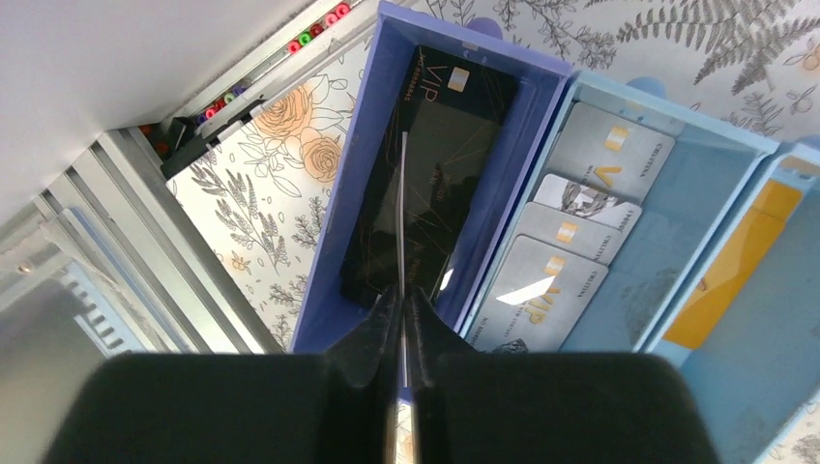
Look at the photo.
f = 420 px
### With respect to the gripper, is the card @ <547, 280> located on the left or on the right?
Right.

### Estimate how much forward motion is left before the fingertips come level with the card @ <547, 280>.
Approximately 0.050m.

